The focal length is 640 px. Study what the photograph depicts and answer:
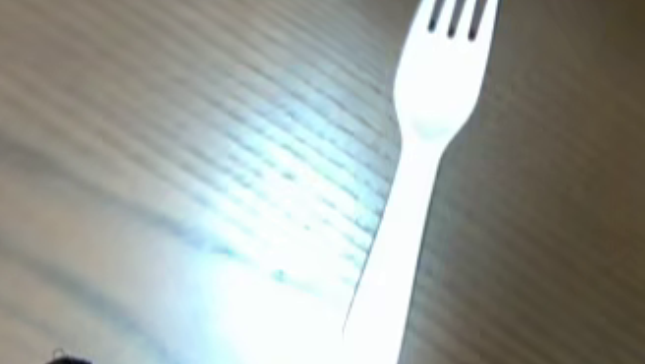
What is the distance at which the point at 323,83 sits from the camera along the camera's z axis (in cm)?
20.2

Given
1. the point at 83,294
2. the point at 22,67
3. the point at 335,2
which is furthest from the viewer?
the point at 83,294

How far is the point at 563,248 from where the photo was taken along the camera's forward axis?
0.213 metres

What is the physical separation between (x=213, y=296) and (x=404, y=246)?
0.073m

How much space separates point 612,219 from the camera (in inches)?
8.12

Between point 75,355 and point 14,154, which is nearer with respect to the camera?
point 14,154

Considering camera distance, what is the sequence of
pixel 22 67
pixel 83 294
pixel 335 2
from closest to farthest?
pixel 335 2 → pixel 22 67 → pixel 83 294

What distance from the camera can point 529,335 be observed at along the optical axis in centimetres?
22.7

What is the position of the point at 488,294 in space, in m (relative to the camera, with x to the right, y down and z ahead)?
(0.059, 0.039, 0.223)

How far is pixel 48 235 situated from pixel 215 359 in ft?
0.253

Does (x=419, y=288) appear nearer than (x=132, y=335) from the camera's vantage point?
Yes

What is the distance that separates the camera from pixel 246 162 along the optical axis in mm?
216

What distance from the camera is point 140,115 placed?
0.706 ft

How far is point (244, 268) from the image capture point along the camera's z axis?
0.760 feet

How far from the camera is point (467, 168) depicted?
0.206 meters

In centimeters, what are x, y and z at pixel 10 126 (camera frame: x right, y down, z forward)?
(-10.6, -1.9, 22.4)

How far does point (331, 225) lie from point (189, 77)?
68mm

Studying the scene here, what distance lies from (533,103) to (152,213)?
135mm

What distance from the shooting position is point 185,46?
204 millimetres

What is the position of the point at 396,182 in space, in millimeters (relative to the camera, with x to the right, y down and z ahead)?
(25, 0, 211)

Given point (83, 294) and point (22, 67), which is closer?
point (22, 67)

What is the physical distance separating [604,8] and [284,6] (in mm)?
96
